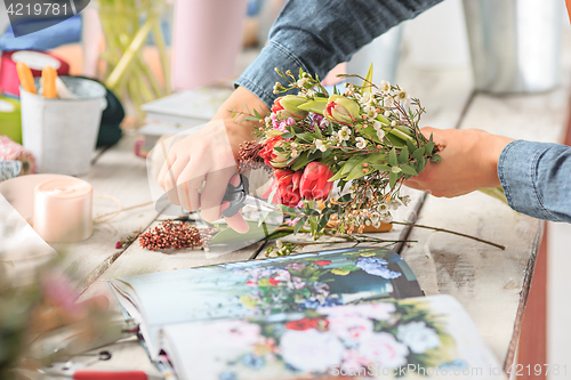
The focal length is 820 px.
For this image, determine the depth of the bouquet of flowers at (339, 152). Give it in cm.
83.9
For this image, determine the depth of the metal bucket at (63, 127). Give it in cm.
106.2
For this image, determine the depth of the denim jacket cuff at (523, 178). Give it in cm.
85.3
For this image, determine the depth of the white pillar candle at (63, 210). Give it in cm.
92.2
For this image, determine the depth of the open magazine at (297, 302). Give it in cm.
77.9
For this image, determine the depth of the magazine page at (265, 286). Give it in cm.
79.8
